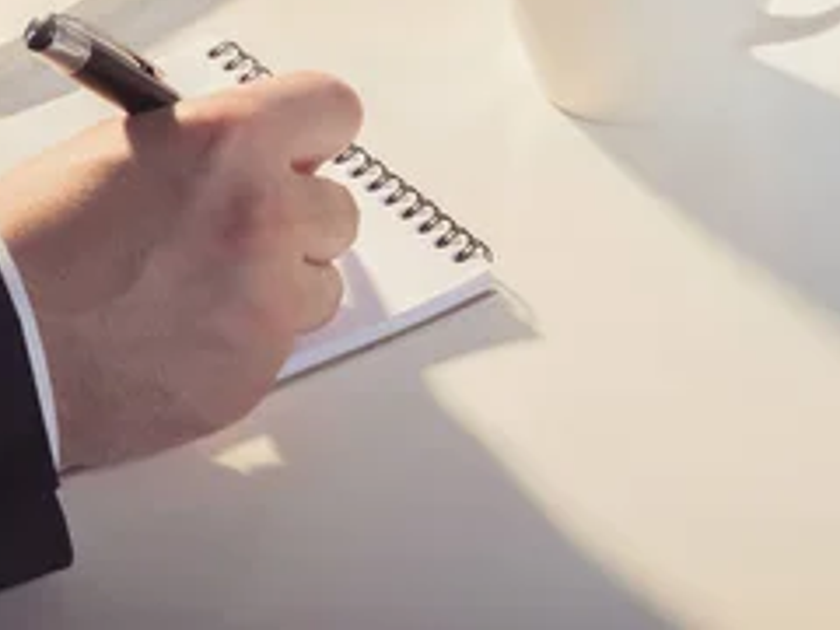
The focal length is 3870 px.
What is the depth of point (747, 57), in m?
0.960
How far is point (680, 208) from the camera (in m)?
0.913
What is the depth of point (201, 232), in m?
0.869
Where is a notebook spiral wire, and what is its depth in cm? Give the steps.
Pixel: (372, 173)
Opposite edges: (211, 47), (491, 257)
Size in the image = √((491 - 211)² + (257 - 47)²) = 350 px
True size ≈ 8.3 cm
Distance from the camera = focal length × true size / size in the image = 3870 × 8.3 / 350 = 91.8 cm
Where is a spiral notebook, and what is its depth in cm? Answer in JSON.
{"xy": [376, 271], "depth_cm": 89.6}
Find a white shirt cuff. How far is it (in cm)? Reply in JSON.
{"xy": [26, 327], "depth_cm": 85.2}
